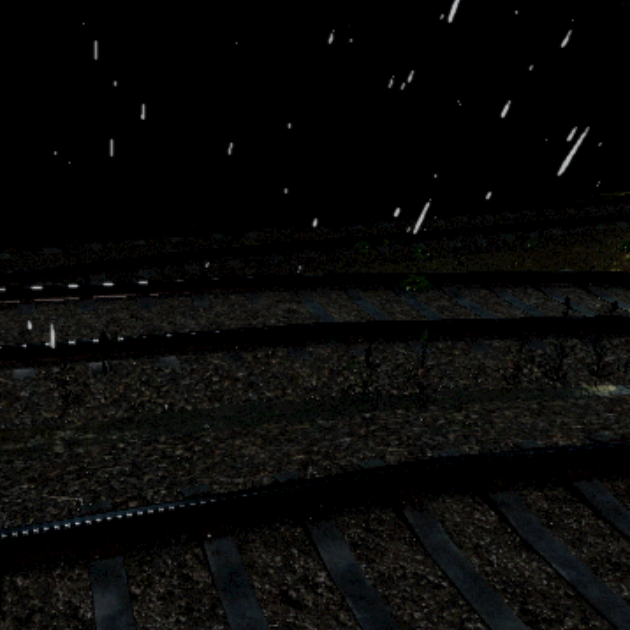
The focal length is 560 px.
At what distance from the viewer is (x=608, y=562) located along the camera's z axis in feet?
12.1

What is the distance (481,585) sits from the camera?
3304 mm

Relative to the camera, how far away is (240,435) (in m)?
4.77

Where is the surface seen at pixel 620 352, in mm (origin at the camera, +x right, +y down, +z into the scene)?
(3507, 515, 7315)

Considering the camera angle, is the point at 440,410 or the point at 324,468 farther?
the point at 440,410

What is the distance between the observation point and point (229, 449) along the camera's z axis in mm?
4468

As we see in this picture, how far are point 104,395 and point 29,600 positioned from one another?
258cm

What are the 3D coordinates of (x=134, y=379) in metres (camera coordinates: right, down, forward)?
(-1.83, 0.66, 5.43)

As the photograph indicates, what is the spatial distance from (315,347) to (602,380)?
3102 mm

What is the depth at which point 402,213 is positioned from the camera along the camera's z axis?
1512cm

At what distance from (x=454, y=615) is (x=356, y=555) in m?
0.63

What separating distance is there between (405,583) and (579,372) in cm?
433

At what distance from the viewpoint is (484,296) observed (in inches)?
359

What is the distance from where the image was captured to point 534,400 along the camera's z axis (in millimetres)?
6088

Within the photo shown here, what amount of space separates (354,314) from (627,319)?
10.8ft

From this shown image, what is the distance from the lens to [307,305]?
26.5 ft

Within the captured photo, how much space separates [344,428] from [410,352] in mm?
1925

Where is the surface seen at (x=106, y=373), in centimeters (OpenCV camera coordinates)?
(-193, 55, 494)

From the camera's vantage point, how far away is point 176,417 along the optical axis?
5.02 metres
